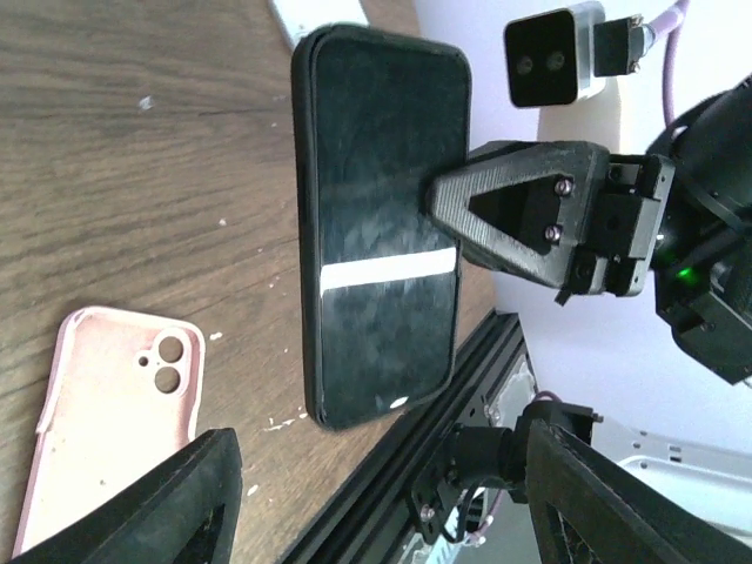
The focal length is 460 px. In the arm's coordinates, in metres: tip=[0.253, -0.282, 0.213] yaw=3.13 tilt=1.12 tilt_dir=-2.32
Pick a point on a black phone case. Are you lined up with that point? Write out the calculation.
Black phone case: pixel (303, 58)
Going straight down, the gripper lands at: (24, 441)
Error right in the picture ~ 0.000 m
Error up in the picture ~ 0.117 m
Picture right, in the arm's axes = (cos(yaw), sin(yaw)) = (cos(3.13), sin(3.13)) = (-1.000, 0.012)
Picture up, in the arm's axes = (-sin(yaw), cos(yaw)) = (-0.012, -1.000)
Move = error right * picture right + error up * picture up = 0.000 * (-1.000, 0.012) + 0.117 * (-0.012, -1.000) = (-0.001, -0.117) m
Goal = tip + move = (0.253, -0.282) + (-0.001, -0.117) = (0.252, -0.399) m
Length of the move = sqrt((-0.001)**2 + (-0.117)**2) = 0.117 m
Lined up (within 0.02 m)? 0.117 >= 0.02, so no
